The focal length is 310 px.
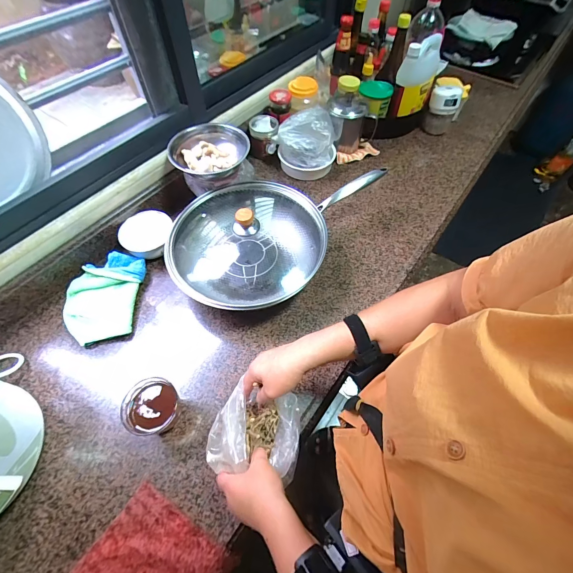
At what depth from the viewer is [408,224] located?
81.5 cm

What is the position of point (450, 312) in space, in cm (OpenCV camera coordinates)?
(20.9, 3.3, 38.9)

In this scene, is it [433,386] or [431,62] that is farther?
[431,62]

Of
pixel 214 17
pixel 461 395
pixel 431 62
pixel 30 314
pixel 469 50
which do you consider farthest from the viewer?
pixel 469 50

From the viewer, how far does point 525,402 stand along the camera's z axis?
18.6 centimetres

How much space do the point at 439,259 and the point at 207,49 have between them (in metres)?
1.49

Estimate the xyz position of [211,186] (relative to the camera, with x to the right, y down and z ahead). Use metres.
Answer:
(-0.181, -0.241, 0.734)

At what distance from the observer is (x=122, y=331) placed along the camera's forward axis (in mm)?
622

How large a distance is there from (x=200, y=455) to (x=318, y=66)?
1.08m

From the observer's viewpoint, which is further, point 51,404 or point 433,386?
point 51,404

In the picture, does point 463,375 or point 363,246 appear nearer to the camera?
point 463,375

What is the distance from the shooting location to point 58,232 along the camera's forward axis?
2.098 ft

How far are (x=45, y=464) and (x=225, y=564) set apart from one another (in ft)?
1.12

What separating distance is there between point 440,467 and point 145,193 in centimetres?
78.4

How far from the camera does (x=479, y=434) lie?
0.668ft

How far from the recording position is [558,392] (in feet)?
0.58

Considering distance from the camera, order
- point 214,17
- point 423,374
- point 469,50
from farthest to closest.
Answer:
point 469,50 > point 214,17 > point 423,374

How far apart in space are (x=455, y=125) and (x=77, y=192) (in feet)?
3.93

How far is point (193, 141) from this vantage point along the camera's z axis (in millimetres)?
751

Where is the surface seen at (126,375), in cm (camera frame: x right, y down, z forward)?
(-31.5, 17.5, 60.0)

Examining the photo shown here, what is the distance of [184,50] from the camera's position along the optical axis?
2.214 feet

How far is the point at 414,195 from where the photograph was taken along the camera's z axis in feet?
2.89

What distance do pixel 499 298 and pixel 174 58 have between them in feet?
2.59
